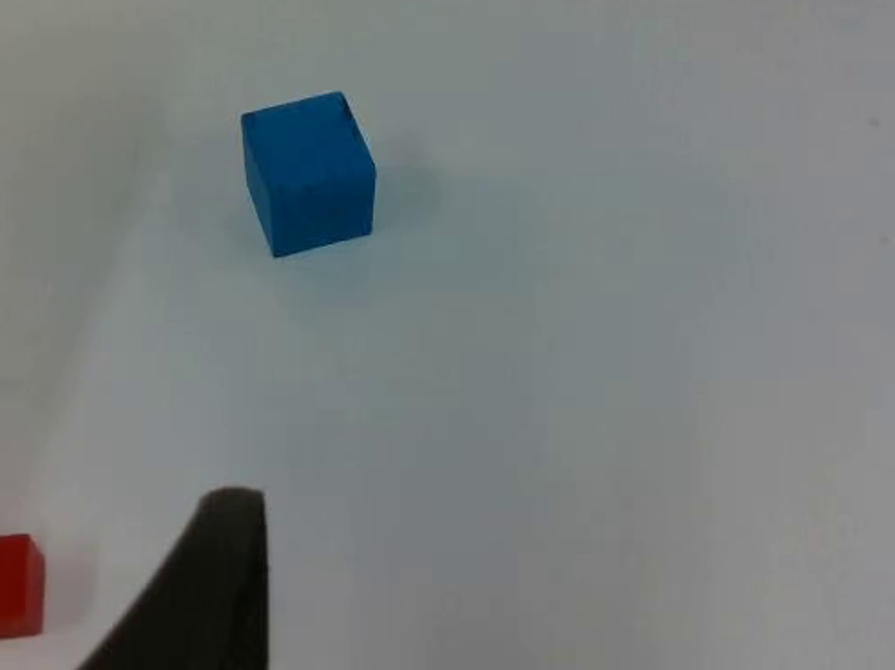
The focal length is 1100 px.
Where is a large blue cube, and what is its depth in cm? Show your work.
Position in the image: (310, 172)
Edge pixels: (292, 102), (328, 242)
Apparent size = √((328 - 292)² + (242 - 102)²) = 145 px
Real size ≈ 6.7 cm
Distance = focal length × real size / apparent size = 1100 × 6.7 / 145 = 50.8 cm
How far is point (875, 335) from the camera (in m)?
0.487
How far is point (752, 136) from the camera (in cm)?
55.7
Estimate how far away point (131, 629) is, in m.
0.085
